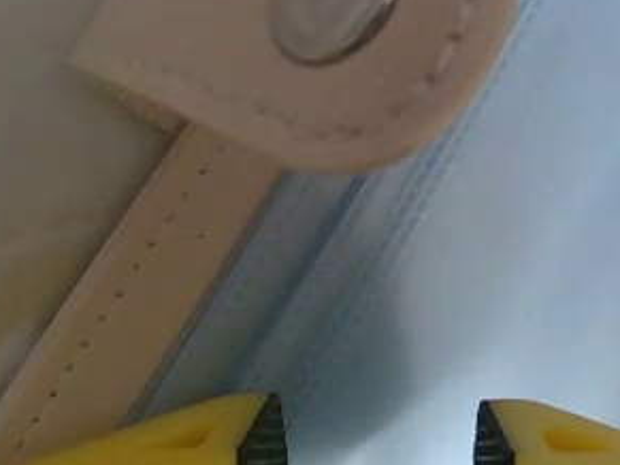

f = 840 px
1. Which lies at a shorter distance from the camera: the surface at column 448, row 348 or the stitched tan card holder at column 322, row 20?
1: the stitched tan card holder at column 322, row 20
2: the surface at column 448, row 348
1
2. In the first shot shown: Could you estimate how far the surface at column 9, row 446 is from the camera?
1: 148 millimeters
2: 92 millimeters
2
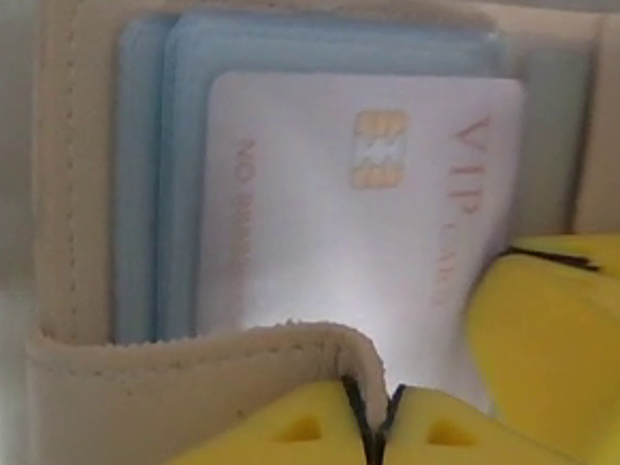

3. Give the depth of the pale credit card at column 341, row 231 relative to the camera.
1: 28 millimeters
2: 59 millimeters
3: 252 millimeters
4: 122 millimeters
4
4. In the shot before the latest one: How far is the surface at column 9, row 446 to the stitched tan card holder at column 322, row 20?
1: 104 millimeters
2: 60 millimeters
2
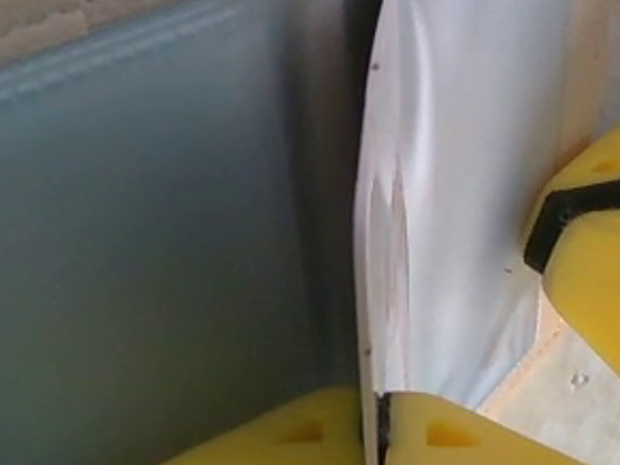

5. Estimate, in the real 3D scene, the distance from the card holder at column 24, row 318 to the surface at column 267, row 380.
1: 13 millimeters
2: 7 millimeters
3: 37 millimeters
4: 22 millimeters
3
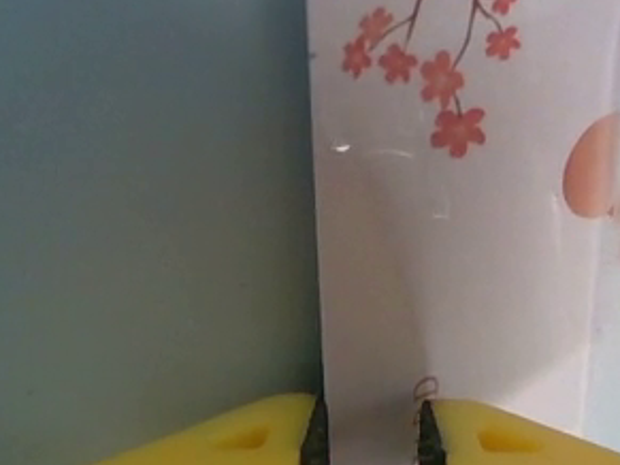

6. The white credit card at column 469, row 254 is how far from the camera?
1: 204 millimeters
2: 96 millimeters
2
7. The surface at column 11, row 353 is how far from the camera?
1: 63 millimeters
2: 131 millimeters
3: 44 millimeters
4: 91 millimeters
4
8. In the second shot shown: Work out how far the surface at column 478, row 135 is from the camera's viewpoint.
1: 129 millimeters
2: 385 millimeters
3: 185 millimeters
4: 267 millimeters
1
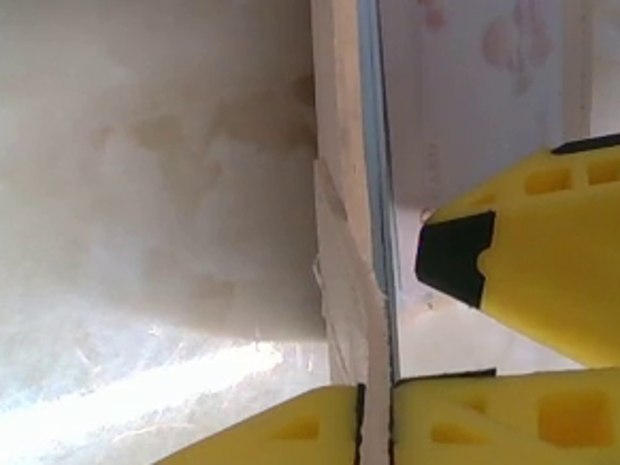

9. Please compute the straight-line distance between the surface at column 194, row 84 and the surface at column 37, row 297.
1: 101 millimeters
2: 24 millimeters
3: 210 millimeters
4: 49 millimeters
4
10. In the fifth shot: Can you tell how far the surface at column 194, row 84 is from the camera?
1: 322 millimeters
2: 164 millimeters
2
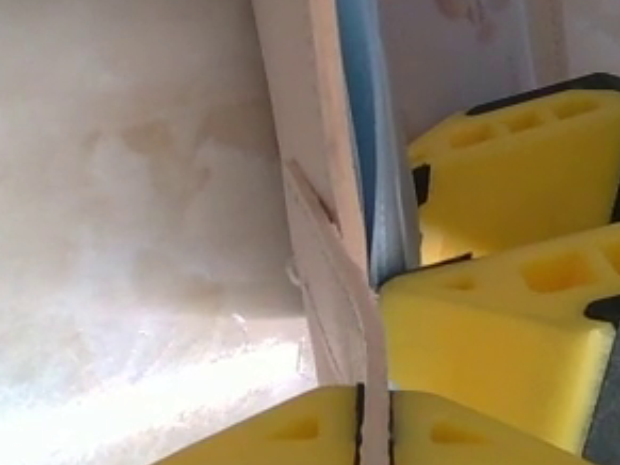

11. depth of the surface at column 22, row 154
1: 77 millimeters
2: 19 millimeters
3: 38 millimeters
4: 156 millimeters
4
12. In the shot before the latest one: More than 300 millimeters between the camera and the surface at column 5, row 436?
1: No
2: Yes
1
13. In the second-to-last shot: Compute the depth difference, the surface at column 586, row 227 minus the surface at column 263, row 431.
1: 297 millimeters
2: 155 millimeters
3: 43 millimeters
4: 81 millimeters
4
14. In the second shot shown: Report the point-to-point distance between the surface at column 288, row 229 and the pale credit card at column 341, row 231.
9 millimeters
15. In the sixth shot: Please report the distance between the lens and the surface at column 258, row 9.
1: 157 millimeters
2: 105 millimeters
1
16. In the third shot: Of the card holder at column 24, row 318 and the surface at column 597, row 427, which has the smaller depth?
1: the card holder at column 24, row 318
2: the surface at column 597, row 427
1
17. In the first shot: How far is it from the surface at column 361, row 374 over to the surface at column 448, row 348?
12 millimeters
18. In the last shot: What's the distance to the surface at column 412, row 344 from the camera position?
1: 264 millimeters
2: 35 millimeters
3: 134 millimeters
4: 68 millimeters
3
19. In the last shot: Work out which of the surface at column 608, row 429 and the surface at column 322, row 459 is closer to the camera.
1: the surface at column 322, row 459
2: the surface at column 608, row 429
1
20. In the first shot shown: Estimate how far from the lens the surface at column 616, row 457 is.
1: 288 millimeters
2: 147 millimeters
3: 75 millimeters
3
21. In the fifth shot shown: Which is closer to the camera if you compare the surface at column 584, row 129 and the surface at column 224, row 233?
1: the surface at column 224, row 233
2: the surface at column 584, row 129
1
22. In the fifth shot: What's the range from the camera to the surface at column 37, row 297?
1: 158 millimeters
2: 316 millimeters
1
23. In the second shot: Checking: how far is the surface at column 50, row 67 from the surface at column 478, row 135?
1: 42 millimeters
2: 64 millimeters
2
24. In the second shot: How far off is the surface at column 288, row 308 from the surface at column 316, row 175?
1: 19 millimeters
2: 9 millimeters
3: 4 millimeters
1
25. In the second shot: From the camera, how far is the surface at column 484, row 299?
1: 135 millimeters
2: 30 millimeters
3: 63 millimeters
1
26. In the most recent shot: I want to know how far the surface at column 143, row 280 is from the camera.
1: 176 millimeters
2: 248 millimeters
1
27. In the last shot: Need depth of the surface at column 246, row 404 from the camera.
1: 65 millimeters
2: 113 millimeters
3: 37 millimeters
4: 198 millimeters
4
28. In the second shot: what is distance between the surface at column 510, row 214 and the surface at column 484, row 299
15 millimeters
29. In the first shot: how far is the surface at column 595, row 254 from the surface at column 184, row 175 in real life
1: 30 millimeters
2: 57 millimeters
2
